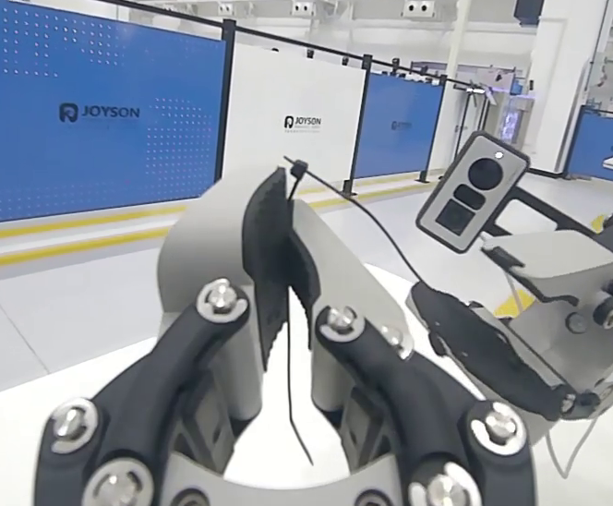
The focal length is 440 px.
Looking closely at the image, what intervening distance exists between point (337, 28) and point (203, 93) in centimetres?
401.3

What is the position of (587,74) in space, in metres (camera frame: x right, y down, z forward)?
(2.536, -1.603, 3.888)

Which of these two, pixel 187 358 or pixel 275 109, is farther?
pixel 275 109

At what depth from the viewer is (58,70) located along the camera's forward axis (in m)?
1.689

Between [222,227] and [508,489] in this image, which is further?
[222,227]

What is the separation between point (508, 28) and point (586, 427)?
5733mm

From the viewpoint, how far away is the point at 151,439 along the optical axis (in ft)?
0.226

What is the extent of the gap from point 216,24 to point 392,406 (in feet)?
8.370

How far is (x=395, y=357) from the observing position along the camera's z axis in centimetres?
8.4

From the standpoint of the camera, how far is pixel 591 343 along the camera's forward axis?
0.587 feet

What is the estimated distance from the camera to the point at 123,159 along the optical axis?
207.7 cm

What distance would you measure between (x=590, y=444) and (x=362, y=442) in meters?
0.474

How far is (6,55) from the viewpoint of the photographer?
5.003ft

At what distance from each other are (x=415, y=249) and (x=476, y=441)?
2.706 meters

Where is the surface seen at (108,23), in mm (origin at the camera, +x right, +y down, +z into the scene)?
(-863, -997, 1764)

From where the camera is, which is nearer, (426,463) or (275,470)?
(426,463)

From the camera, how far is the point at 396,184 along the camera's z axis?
13.384 ft

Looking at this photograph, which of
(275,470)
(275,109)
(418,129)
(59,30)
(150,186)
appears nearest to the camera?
(275,470)

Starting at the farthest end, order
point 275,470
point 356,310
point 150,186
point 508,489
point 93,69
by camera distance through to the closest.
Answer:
point 150,186, point 93,69, point 275,470, point 356,310, point 508,489

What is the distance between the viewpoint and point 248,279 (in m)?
0.103

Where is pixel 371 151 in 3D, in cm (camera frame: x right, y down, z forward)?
(53.7, -83.0, 359.8)

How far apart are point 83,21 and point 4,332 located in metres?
1.264

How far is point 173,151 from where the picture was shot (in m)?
2.274
